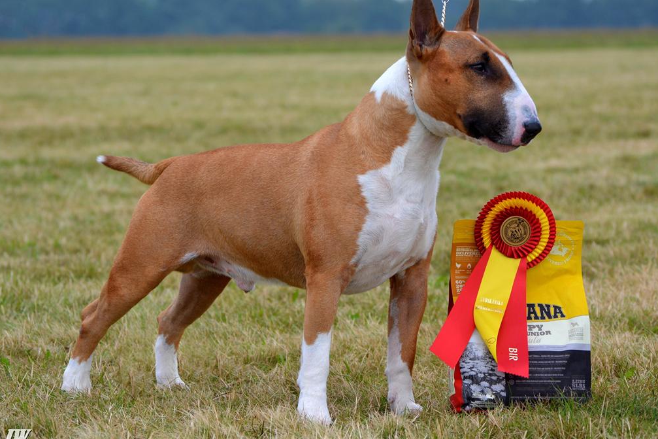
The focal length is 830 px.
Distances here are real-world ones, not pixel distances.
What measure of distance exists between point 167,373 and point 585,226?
4.68m

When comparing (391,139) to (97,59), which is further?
(97,59)

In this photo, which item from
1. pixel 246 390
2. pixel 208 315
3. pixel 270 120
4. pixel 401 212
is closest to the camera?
pixel 401 212

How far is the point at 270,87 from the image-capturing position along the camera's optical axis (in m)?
24.0

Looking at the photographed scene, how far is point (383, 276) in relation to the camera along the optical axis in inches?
160

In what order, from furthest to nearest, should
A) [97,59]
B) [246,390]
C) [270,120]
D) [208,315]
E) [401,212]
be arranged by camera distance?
[97,59] > [270,120] > [208,315] > [246,390] > [401,212]

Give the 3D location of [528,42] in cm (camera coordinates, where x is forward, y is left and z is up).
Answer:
(5904, -1434, 1274)

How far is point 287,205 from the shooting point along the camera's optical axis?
13.3ft

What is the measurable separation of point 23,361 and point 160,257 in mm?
1330

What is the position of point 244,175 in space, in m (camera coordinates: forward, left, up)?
(4.25, 0.43, 0.22)

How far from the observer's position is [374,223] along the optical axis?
3803 mm

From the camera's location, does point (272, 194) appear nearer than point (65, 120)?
Yes

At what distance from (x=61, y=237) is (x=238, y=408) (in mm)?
4322

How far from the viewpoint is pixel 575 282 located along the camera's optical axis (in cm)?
409

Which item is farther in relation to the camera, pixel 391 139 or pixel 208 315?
pixel 208 315

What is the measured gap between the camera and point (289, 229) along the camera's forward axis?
4053mm

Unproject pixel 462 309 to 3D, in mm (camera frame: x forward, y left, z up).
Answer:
(4111, -665, -450)

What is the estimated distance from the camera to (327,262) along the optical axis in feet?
12.7

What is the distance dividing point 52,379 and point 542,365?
8.71ft

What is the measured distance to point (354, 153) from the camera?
3.91 metres

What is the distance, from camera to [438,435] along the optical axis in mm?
3649

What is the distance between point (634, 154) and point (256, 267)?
856cm

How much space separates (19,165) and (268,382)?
8.49 metres
